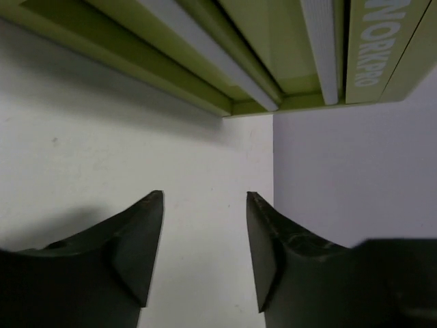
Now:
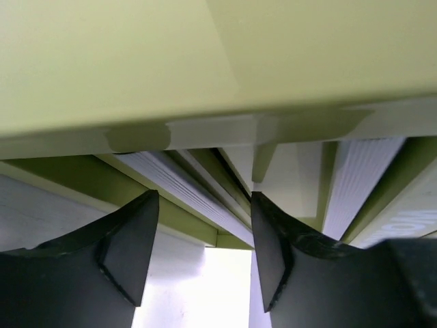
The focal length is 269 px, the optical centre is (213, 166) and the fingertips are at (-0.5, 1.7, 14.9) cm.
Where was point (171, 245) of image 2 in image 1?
[187, 112]
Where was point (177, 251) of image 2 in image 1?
[195, 118]
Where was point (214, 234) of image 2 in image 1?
[228, 104]
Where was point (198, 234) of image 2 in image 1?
[212, 99]
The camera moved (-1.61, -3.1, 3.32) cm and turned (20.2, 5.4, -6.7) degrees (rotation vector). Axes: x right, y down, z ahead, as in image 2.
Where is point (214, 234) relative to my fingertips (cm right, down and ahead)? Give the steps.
Match in image 1: (228, 104)
Lens distortion: small
With the camera's turn undone = (228, 104) rotated by (-20.2, -5.4, 6.7) degrees = (204, 201)
Disparity in y = 201 − 234 = -33 px
Pixels from centre = 201 − 166 = 35 px
Depth = (focal length × move down − pixels from centre × move ahead) / disparity = (269 × (-3.1) − 35 × 3.32) / (-33) = (-833.9 − 116.2) / (-33) = -950.1 / (-33) = 28.8 cm
Right of the camera = (x − centre x) × depth / focal length = (214 − 213) × 28.8 / 269 = 0.1 cm
Down from the camera = (y − centre y) × depth / focal length = (234 − 166) × 28.8 / 269 = 7.3 cm
From the fingertips = (right, down, depth) − fingertips = (0.1, 7.3, 28.8) − (-0.5, 1.7, 14.9) = (0.6, 5.6, 13.9) cm
Between the fingers? no
